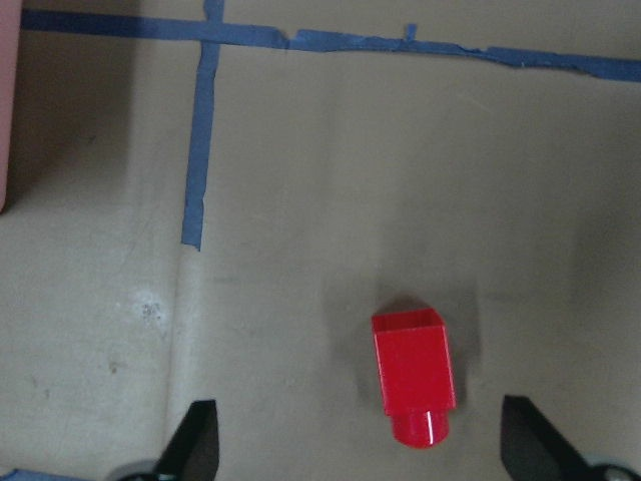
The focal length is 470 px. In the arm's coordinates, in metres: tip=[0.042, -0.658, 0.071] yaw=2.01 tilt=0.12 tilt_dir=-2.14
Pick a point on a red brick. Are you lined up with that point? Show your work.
Red brick: at (413, 376)
Spot straight below the gripper: (356, 355)
Error right in the image ≈ 0.024 m
Error up in the image ≈ 0.000 m
Image right, in the arm's axes = (cos(yaw), sin(yaw)) = (cos(2.01), sin(2.01)) = (-0.425, 0.905)
Image up, in the arm's axes = (-sin(yaw), cos(yaw)) = (-0.905, -0.425)
Move = error right × image right + error up × image up = 0.024 × (-0.425, 0.905) + 0.000 × (-0.905, -0.425) = (-0.010, 0.022) m
New position = tip + move = (0.042, -0.658) + (-0.010, 0.022) = (0.032, -0.636) m
Distance to move = √((-0.010)² + 0.022²) = 0.024 m
Lined up (within 0.02 m)? 0.024 ≥ 0.02, so no
